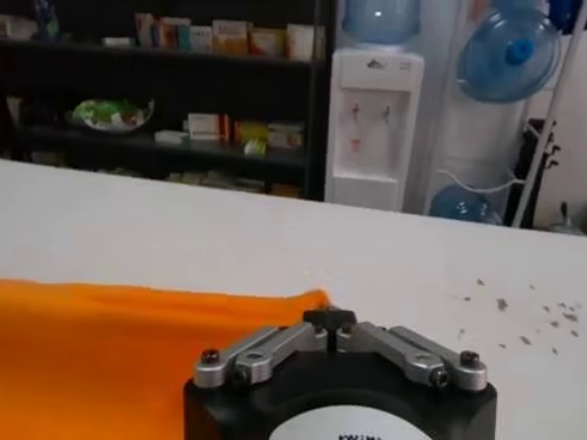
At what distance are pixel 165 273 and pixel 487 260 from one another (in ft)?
1.054

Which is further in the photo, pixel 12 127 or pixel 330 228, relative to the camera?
pixel 12 127

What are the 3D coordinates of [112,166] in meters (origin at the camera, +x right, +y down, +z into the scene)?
(-0.925, -0.272, 2.064)

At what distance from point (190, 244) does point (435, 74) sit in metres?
1.420

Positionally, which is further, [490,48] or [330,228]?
[490,48]

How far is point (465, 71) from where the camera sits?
48.63 inches

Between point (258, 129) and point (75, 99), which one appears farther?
point (75, 99)

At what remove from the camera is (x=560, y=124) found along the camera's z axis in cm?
150.2

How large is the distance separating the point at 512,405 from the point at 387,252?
18.5 cm

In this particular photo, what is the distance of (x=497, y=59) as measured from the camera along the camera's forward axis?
112.3 centimetres

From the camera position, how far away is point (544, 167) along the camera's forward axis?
146.8 cm

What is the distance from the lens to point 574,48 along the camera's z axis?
111.1 centimetres

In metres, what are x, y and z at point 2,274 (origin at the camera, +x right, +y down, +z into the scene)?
(-0.267, 0.050, 0.371)

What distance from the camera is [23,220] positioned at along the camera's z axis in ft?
1.505

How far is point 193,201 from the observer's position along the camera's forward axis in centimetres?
50.7

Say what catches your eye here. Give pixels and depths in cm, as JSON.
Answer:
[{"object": "orange cloth", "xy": [65, 346], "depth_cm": 28.4}]

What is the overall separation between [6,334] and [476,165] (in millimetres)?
1712

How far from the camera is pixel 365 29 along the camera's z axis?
1284 millimetres
